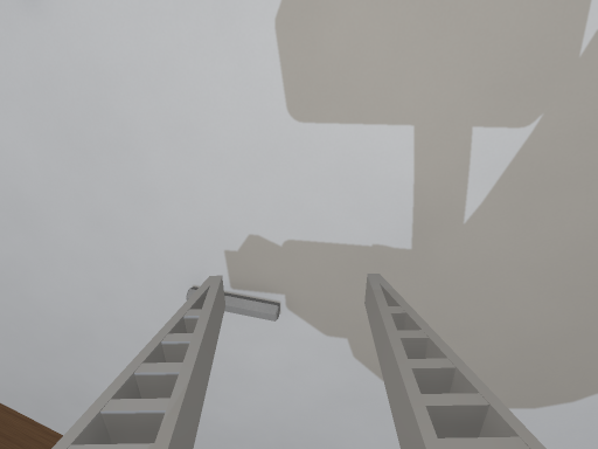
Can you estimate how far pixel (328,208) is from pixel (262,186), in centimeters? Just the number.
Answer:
2.6
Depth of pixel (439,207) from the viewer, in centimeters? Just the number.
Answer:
12.6
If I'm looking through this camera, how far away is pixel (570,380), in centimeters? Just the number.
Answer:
15.6
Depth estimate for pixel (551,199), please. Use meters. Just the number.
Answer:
0.116
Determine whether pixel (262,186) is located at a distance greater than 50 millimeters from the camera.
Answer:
Yes.
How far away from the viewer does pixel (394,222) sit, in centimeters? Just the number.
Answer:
13.3
